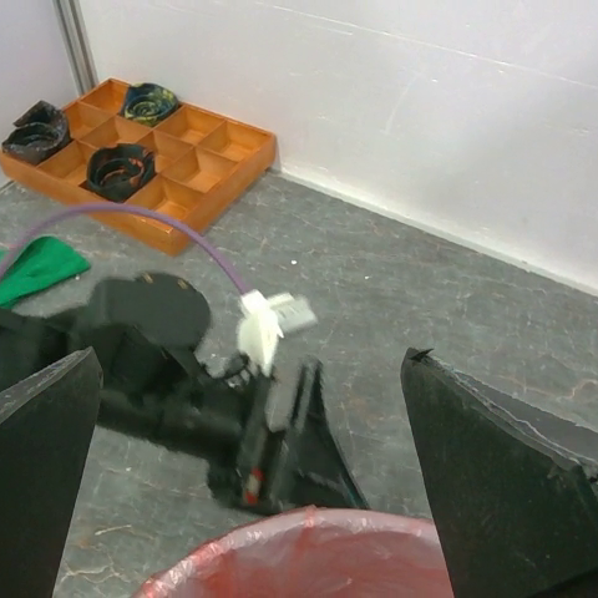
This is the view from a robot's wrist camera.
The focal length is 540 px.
Query: From the wrist camera, does the trash bag seen at (304, 548) show up left or right of the gripper?
Result: right
